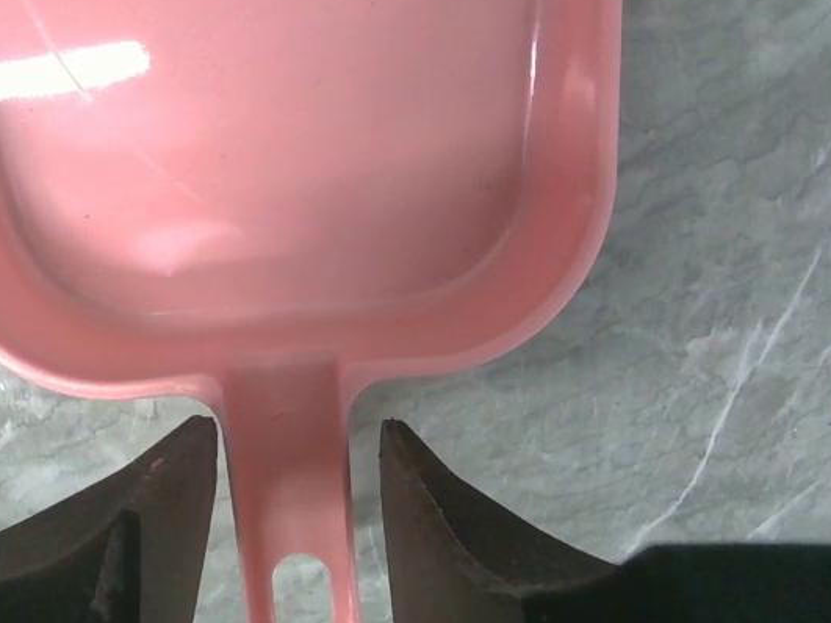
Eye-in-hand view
How close are the fingertips to the pink dustpan at pixel [255, 180], distance-wise?
Measured from the fingertips, the pink dustpan at pixel [255, 180] is 2.3 in away.
